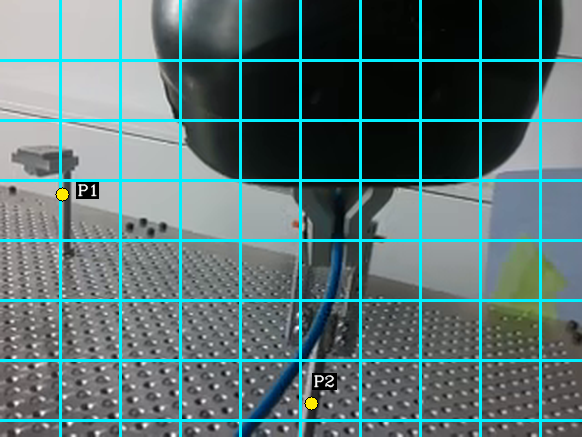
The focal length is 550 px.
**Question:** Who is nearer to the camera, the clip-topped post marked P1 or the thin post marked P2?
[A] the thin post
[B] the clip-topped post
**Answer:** [A]

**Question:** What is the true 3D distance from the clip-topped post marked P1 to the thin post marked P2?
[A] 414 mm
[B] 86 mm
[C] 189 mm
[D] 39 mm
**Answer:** [A]

